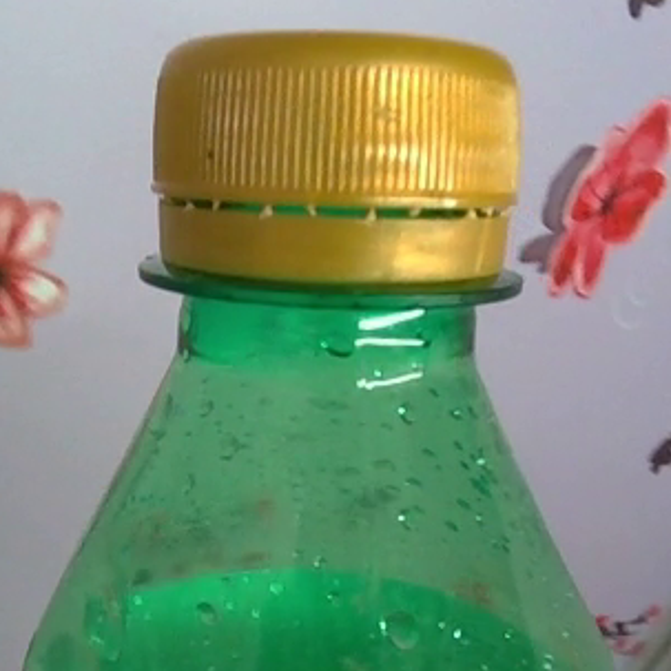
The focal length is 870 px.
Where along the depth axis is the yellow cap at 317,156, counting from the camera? 6.6 cm.
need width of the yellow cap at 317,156 I'd say 1.8 cm.
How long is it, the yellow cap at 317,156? It measures roughly 3.0 cm.
